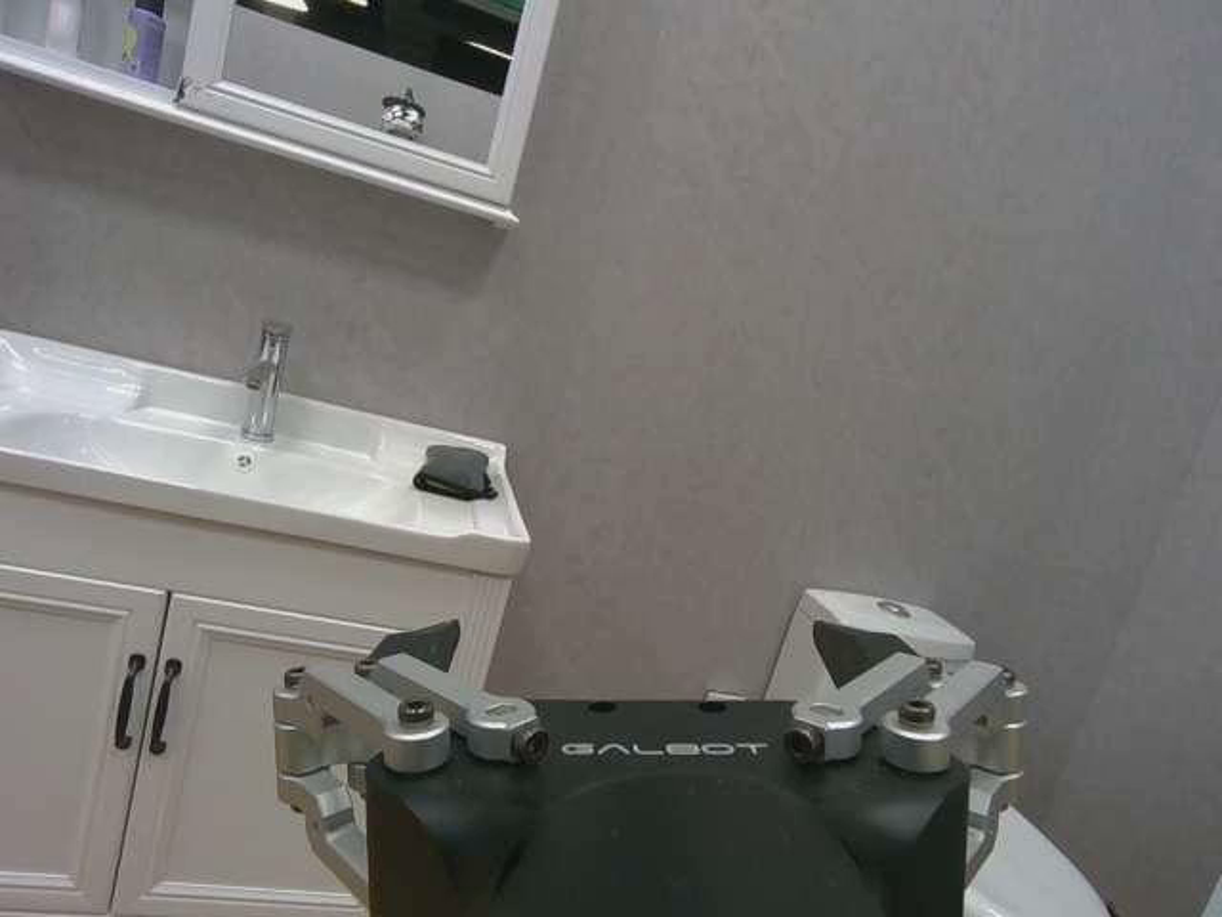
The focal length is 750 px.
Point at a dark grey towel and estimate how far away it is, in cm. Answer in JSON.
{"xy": [455, 469], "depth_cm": 116.5}
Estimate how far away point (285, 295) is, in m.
1.191
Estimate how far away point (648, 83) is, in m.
1.228
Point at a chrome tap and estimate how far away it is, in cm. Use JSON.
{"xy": [264, 373], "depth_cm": 111.7}
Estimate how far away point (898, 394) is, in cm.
146.1
